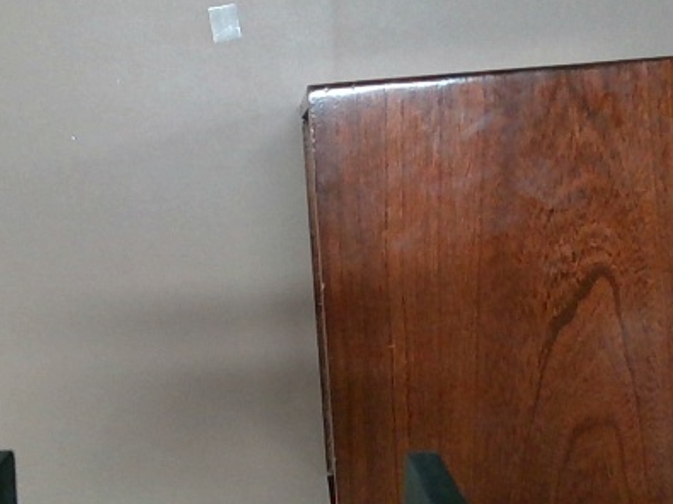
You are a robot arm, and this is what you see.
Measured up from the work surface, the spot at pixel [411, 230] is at 208 millimeters.
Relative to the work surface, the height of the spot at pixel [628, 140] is 207 millimeters.
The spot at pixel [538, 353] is 208 millimeters above the work surface.
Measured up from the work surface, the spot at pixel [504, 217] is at 208 millimeters.
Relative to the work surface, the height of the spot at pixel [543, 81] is 207 millimeters.
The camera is 577 millimeters above the work surface.
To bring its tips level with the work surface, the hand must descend 421 millimeters.
